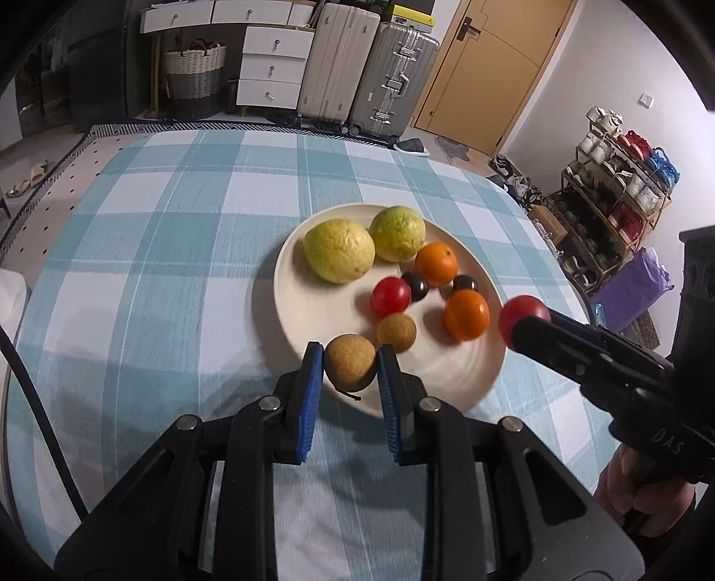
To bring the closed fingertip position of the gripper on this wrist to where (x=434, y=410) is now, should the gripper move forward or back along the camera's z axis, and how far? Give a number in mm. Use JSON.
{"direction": "back", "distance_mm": 53}

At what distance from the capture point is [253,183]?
0.272m

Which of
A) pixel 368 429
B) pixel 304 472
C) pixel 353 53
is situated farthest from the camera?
pixel 353 53

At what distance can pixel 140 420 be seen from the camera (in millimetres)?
116

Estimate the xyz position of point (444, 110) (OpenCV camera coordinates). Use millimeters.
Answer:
(760, -1383, 1835)

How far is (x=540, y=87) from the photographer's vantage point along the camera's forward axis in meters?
1.532

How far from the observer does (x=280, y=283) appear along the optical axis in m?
0.181

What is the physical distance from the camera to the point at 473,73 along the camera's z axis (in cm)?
153.9

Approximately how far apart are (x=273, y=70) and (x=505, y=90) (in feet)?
6.149

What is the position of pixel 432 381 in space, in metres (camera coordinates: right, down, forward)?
(0.061, 0.075, 0.188)

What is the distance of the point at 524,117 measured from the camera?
1812 millimetres

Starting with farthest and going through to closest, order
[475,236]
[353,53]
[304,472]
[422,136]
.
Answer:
1. [422,136]
2. [353,53]
3. [475,236]
4. [304,472]

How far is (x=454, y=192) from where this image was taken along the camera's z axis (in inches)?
15.22

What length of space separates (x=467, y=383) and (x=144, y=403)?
22.9 centimetres

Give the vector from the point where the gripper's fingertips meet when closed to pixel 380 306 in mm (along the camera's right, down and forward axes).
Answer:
(21, -16, 63)

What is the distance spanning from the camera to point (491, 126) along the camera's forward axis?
194.9 centimetres

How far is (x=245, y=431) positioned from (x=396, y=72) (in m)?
1.609

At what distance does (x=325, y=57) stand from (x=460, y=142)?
4.962 ft

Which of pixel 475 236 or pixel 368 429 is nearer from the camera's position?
pixel 368 429

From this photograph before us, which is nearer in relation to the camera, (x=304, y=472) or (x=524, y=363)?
(x=304, y=472)

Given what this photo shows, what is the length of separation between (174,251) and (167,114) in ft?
5.487

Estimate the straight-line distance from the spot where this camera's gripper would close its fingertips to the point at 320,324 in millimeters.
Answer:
65

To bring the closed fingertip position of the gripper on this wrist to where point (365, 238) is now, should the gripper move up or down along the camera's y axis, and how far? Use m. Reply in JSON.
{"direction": "up", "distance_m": 0.065}

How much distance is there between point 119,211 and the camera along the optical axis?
0.198m

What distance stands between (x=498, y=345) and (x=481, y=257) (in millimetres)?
135

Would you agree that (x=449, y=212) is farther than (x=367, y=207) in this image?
Yes

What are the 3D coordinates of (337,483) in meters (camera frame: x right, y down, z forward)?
(-0.008, 0.122, 0.132)
